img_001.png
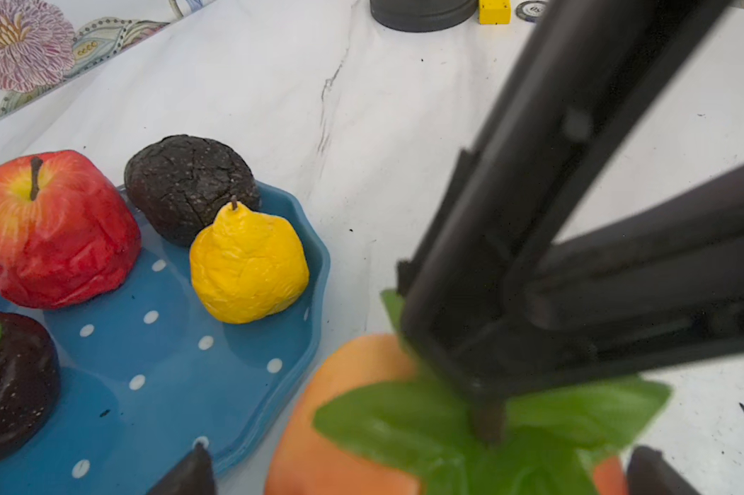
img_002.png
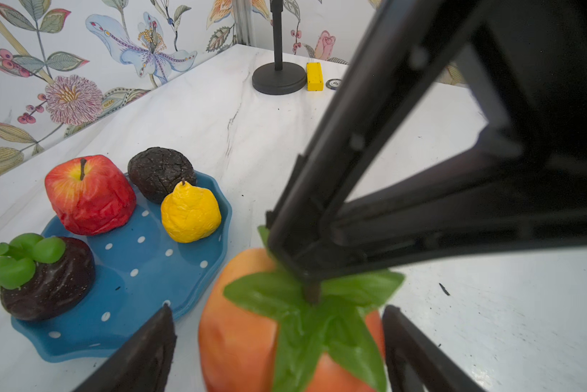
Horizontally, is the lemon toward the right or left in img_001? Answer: Left.
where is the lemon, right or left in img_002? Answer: Left.
